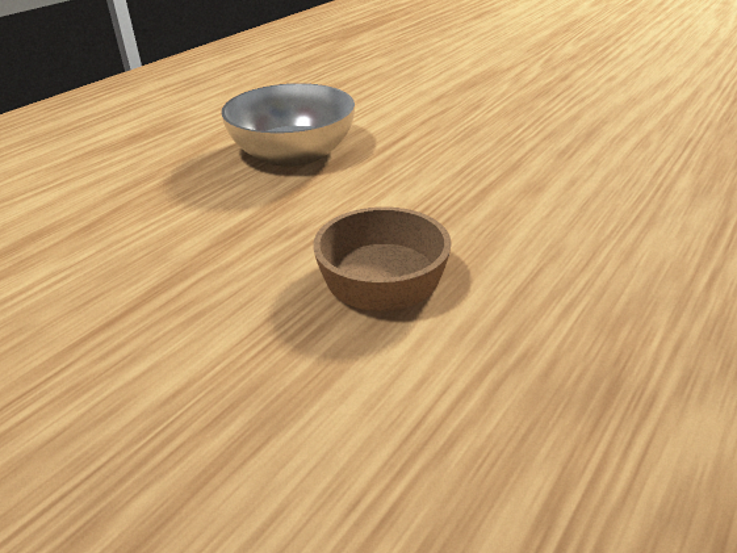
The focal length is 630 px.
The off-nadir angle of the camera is 54°.
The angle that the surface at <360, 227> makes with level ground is 77°.
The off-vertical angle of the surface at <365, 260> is 90°.
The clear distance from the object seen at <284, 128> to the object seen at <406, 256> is 5 inches.
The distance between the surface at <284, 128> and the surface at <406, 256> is 10 inches.
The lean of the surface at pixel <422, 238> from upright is 15°.
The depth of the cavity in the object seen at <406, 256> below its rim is 1 inch.
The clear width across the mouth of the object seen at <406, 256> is 3 inches.
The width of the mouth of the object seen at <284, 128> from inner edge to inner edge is 5 inches.
